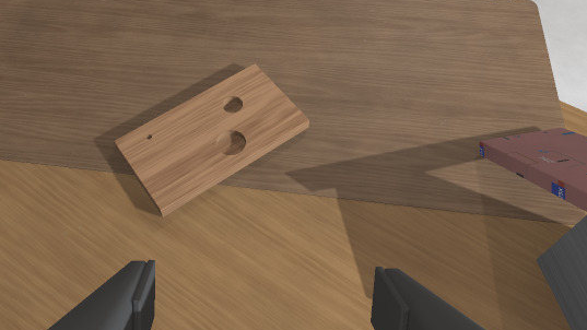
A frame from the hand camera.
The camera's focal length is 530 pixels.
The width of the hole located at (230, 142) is 0.9 inches.
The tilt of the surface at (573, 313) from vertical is 0 degrees.
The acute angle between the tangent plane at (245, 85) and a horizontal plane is 0 degrees.
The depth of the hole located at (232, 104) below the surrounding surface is 0.3 inches.
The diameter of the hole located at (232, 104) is 0.6 inches.
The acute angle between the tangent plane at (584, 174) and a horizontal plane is 41 degrees.
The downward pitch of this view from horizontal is 59 degrees.
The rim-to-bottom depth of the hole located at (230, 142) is 0.2 inches.
